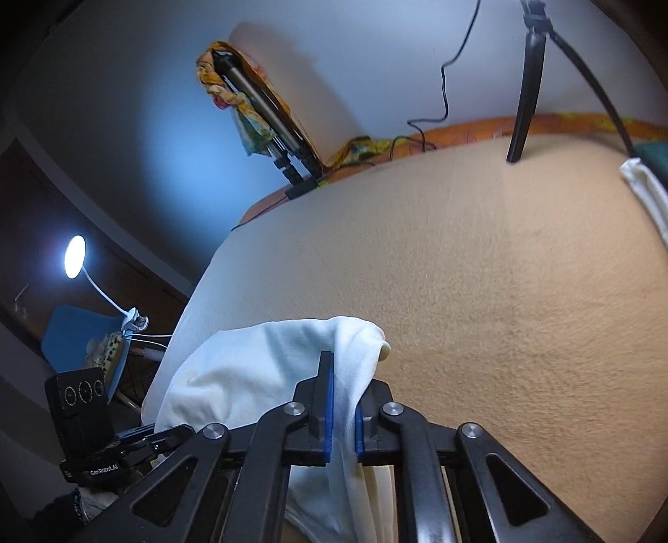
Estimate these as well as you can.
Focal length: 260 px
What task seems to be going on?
Handling or folding a white cloth

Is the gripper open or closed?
Nearly closed, pinching cloth

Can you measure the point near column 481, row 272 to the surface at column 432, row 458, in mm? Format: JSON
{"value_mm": 164}

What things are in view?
White cloth, lit lamp, blue chair, tripod legs, black cable, patterned cloth, grippers

